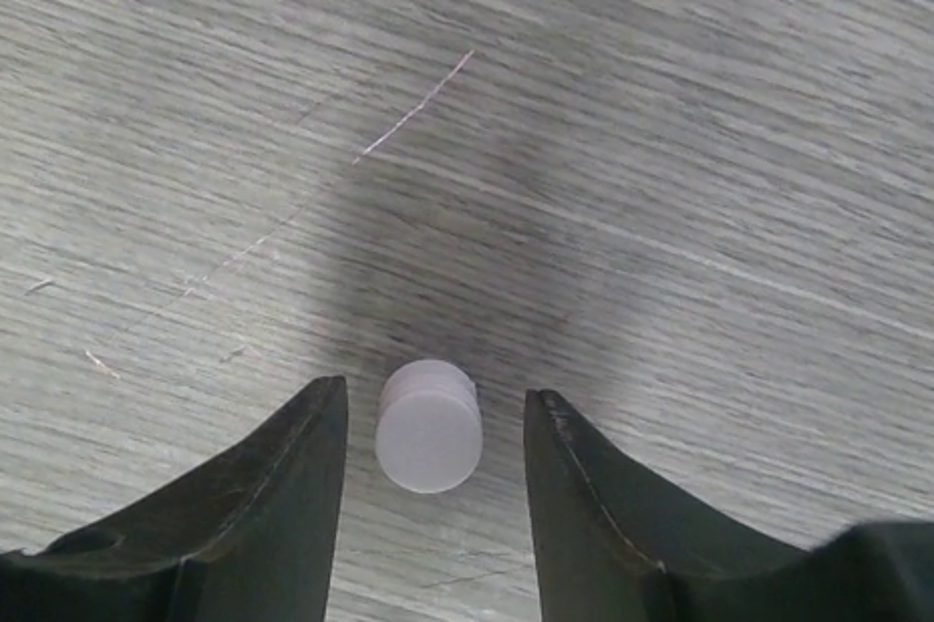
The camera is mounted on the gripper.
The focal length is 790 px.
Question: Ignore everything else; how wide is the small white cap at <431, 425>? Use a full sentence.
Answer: The small white cap at <431, 425> is roughly 1.8 cm across.

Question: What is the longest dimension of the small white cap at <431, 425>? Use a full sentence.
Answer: The longest measurement of the small white cap at <431, 425> is around 2.5 cm.

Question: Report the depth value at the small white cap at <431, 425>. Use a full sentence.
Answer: Relative to the camera, the small white cap at <431, 425> sits at a depth of 14.0 cm.

